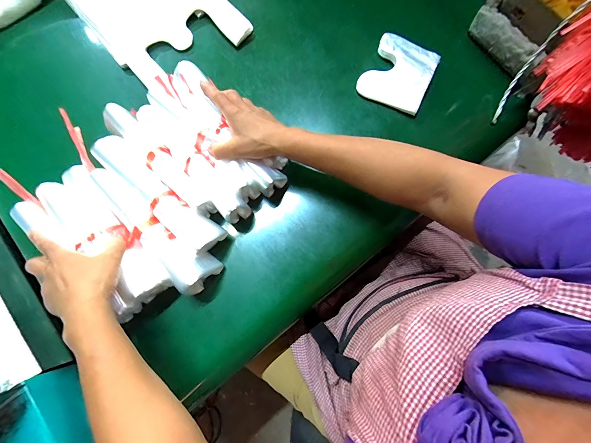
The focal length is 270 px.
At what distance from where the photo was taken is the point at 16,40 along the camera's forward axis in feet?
1.570

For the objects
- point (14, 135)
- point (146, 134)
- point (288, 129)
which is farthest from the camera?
point (14, 135)

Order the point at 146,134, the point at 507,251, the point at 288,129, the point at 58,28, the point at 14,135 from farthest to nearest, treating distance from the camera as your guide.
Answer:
the point at 58,28 → the point at 14,135 → the point at 146,134 → the point at 288,129 → the point at 507,251

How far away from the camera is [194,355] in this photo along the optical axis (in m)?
0.372

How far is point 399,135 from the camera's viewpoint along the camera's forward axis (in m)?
0.441

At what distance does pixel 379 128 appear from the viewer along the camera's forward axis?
0.444 meters

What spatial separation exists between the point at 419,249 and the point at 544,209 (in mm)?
289

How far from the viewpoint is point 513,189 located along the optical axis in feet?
0.812

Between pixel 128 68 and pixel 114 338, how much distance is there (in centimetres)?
42.7

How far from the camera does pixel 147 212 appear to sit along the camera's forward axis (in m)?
0.361

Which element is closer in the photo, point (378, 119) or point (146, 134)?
point (146, 134)

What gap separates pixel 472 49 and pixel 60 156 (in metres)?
0.706

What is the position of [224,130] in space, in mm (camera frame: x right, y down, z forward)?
(-100, -129, 389)

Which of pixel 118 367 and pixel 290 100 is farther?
pixel 290 100

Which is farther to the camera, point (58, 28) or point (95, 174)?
point (58, 28)

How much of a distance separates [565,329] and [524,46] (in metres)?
0.446

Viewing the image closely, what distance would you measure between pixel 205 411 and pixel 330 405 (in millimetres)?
701

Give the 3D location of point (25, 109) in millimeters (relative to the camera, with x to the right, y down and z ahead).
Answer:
(-442, -183, 450)

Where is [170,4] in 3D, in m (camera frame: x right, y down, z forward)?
(-0.218, -0.378, 0.478)

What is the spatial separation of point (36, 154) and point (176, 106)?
9.42 inches

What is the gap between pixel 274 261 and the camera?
400mm

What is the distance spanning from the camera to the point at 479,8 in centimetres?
43.4

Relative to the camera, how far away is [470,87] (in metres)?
0.532
